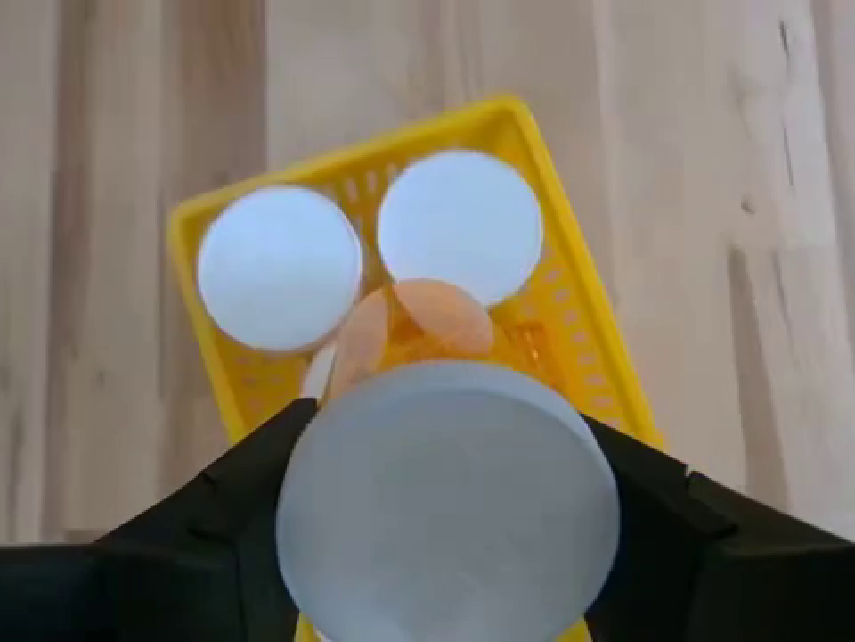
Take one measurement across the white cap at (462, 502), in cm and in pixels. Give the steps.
Physical size: about 4.3 cm
Edge pixels: (278, 502), (618, 502)
Size in the image = 618 - 278 = 340 px
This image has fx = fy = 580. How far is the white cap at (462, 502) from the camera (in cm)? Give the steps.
Distance from the camera = focal length * physical size / size in the image = 580 * 4.3 / 340 = 7.3 cm
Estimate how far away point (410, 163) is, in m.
0.175
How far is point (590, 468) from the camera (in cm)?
7.1
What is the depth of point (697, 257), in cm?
22.4
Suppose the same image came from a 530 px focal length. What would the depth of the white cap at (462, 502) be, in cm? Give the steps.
Distance from the camera = focal length * physical size / size in the image = 530 * 4.3 / 340 = 6.7 cm
